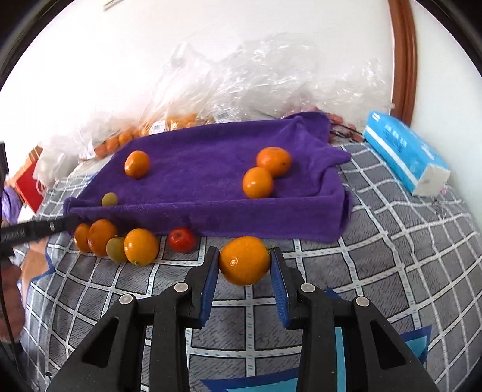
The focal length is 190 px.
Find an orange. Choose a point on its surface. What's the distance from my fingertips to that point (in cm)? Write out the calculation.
Where the fingertips would meet: at (245, 256), depth ≈ 12.9 cm
Orange: at (244, 260), depth ≈ 10.5 cm
Ahead = object depth - fingertip depth = 10.5 - 12.9 = -2.4 cm
Right of the fingertips ≈ -0.1 cm
Down from the fingertips ≈ -0.4 cm
Distance = sqrt(ahead^2 + right^2 + down^2) = sqrt((-2.4)^2 + (-0.1)^2 + (-0.4)^2) = 2.4 cm
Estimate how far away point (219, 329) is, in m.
0.106
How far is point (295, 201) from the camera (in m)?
0.143
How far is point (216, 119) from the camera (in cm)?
32.4
